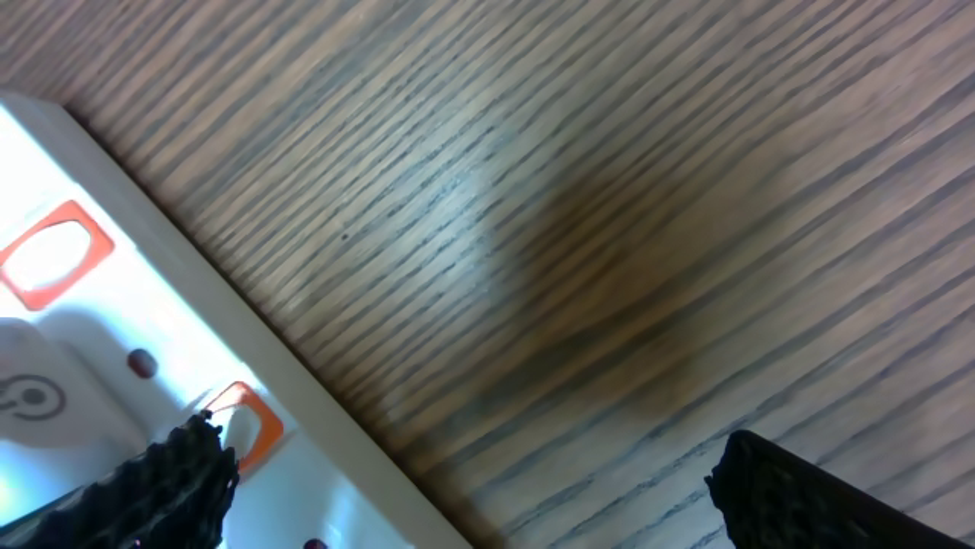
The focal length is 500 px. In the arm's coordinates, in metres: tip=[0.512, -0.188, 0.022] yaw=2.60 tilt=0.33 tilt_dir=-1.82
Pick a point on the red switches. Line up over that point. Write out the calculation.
Red switches: at (55, 250)
Going straight down, the gripper lands at: (494, 401)
Gap right in the picture ≈ -0.095 m
Gap up in the picture ≈ 0.037 m
Picture right, in the arm's axes = (cos(yaw), sin(yaw)) = (cos(2.60), sin(2.60)) = (-0.857, 0.516)
Picture up, in the arm's axes = (-sin(yaw), cos(yaw)) = (-0.516, -0.857)
Move = gap right · picture right + gap up · picture up = -0.095 · (-0.857, 0.516) + 0.037 · (-0.516, -0.857) = (0.062, -0.081) m
Target = tip + move = (0.512, -0.188) + (0.062, -0.081) = (0.574, -0.269) m
Length of the move = √(0.062² + (-0.081)²) = 0.102 m
Lined up already (within 0.02 m)? 0.102 ≥ 0.02, so no
